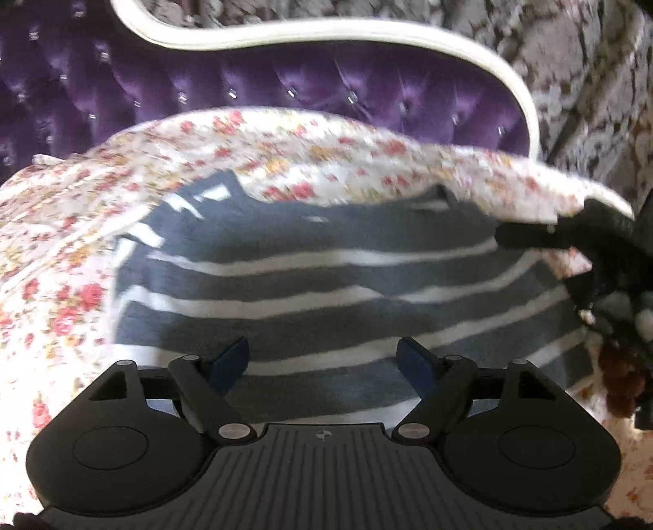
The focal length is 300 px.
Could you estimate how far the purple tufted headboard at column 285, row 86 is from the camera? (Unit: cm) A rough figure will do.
41 centimetres
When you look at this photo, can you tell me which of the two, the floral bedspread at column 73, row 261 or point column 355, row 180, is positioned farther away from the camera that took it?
point column 355, row 180
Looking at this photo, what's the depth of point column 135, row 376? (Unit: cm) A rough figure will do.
8 centimetres
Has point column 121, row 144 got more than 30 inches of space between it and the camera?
no
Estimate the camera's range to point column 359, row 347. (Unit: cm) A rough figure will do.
17 centimetres
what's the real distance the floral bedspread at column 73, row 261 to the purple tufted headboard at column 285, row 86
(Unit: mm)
390 millimetres
